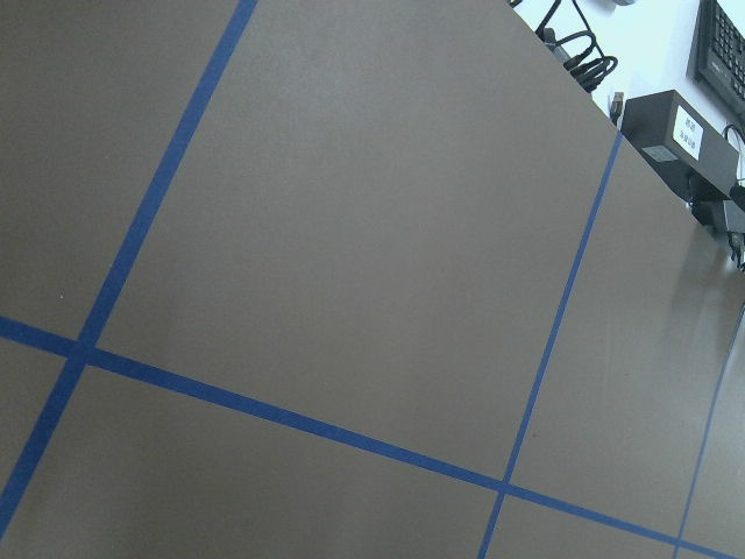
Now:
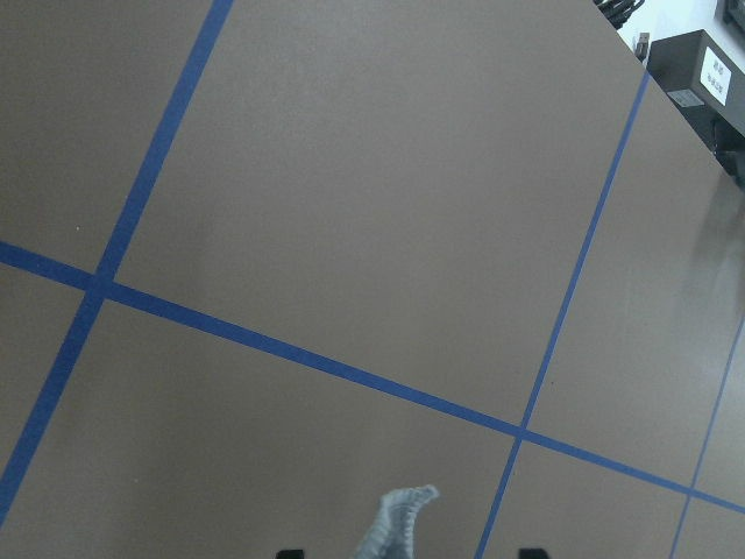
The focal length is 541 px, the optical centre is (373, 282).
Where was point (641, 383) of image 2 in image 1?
[625, 434]
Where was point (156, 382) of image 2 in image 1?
[135, 446]
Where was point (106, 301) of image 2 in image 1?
[87, 367]
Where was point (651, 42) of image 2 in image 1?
[625, 100]
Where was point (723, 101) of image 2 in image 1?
[696, 156]
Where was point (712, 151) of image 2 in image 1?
[688, 203]
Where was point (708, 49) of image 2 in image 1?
[679, 108]
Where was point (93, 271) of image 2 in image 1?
[76, 338]
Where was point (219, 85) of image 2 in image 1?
[204, 156]
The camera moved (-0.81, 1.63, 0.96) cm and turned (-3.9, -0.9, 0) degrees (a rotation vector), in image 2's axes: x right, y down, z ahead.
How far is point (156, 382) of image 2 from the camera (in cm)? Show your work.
Match in image 1: (135, 446)
Lens distortion: small
Corrected for the turn = (135, 446) rotated by (3.9, 0.9, 0) degrees = (149, 406)
Disparity in y = 406 - 382 = 24 px
Pixels from centre = 406 - 282 = 124 px
Depth = (focal length * move down - pixels from centre * move ahead) / disparity = (541 * 1.63 - 124 * 0.96) / 24 = (881.83 - 119.04) / 24 = 762.79 / 24 = 31.8 cm
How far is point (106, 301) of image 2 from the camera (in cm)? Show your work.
Match in image 1: (87, 367)
Lens distortion: small
Corrected for the turn = (87, 367) rotated by (3.9, 0.9, 0) degrees = (100, 329)
Disparity in y = 329 - 301 = 28 px
Pixels from centre = 329 - 282 = 47 px
Depth = (focal length * move down - pixels from centre * move ahead) / disparity = (541 * 1.63 - 47 * 0.96) / 28 = (881.83 - 45.12) / 28 = 836.71 / 28 = 29.9 cm
